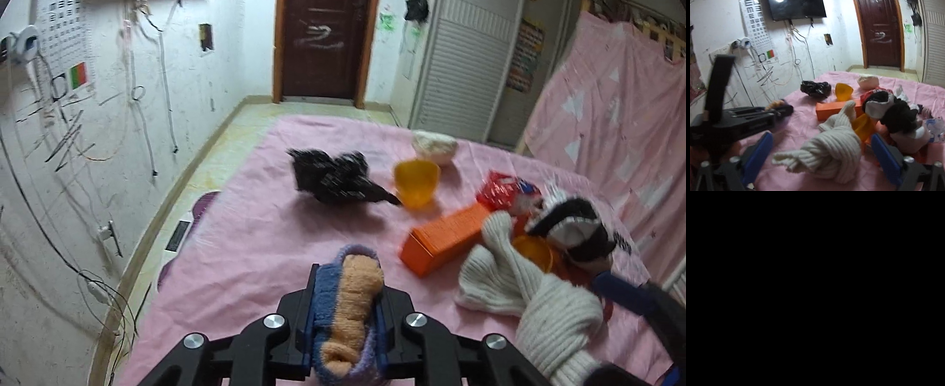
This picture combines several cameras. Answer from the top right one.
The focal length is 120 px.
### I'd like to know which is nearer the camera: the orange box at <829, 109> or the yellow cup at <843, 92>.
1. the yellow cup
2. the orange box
2. the orange box

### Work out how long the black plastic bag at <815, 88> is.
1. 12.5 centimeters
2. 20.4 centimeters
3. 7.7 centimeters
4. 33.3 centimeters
3. 7.7 centimeters

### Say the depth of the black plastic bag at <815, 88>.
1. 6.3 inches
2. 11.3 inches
2. 11.3 inches

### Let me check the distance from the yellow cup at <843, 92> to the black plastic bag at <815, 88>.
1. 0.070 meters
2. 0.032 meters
1. 0.070 meters

